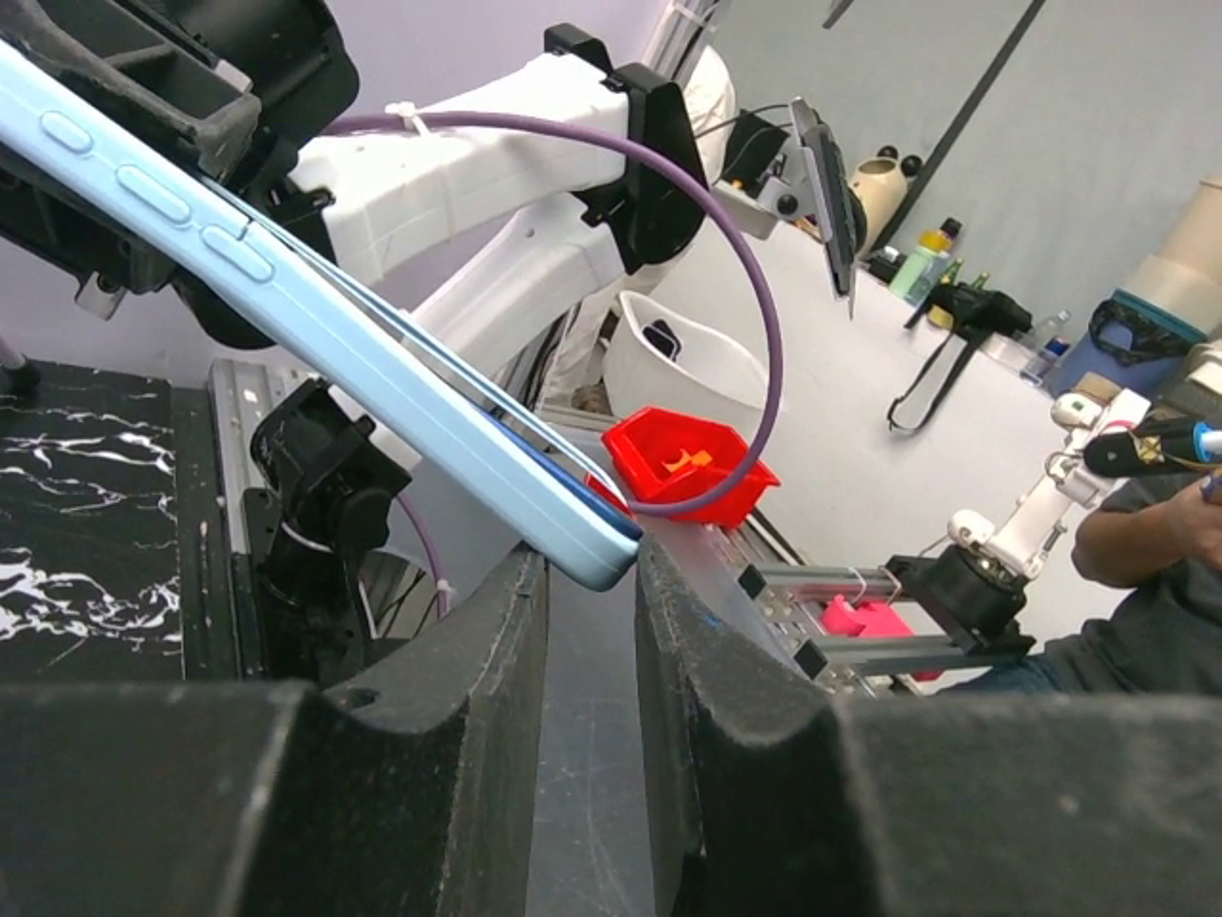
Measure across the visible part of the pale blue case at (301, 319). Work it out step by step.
True size ≈ 1.3 cm
Edges: (281, 346), (328, 286)
Size in the image = sqrt((328 - 281)^2 + (346 - 286)^2) = 76 px
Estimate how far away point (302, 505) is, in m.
0.434
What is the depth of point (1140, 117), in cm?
213.7
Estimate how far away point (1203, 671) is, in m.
0.783
